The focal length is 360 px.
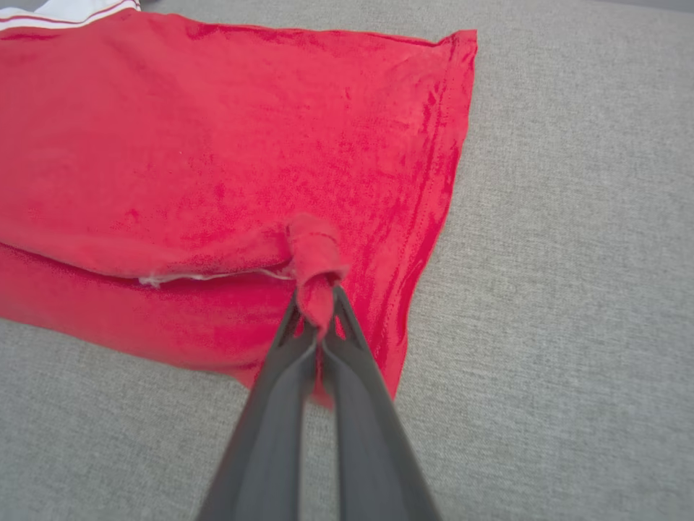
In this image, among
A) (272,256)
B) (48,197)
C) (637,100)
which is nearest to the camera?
(272,256)

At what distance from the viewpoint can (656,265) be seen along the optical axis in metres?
0.177

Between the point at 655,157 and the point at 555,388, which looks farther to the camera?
the point at 655,157

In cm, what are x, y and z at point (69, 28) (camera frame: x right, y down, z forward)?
(-20.7, -17.5, 23.6)

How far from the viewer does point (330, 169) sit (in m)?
0.194

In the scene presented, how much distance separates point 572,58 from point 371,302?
0.218 m

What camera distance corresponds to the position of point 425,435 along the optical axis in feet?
0.488

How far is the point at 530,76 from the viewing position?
0.760ft

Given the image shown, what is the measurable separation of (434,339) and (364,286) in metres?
0.038

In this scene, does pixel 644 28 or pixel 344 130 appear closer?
pixel 344 130

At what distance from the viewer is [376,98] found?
0.215 metres

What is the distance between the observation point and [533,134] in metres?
0.210

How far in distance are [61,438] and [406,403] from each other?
6.19 inches

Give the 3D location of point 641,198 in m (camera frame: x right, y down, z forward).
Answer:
(0.148, -0.031, 0.192)

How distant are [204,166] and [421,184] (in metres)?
0.118

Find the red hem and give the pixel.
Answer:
(312, 249)

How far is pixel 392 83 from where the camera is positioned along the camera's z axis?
0.719 ft

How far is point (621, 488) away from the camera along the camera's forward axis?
14.2cm
